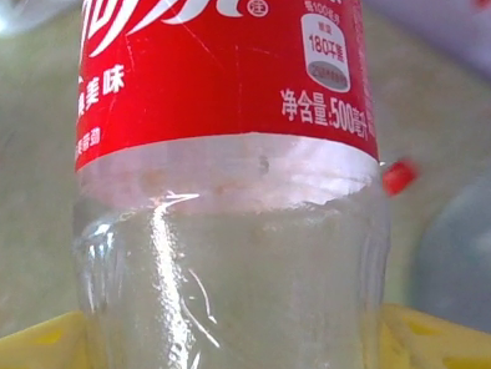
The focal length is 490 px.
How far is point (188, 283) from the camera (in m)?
0.072
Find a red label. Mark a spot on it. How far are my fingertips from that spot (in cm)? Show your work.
Where the fingertips would meet: pixel (235, 331), depth ~ 9.3 cm
Red label: pixel (221, 9), depth ~ 7.8 cm
Forward = object depth - fingertip depth = 7.8 - 9.3 = -1.5 cm
Right of the fingertips ~ -0.3 cm
Down from the fingertips ~ -5.8 cm
Distance = sqrt(forward**2 + right**2 + down**2) = sqrt((-1.5)**2 + (-0.3)**2 + (-5.8)**2) = 6.0 cm
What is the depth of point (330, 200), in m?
0.079
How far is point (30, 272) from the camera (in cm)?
36.6
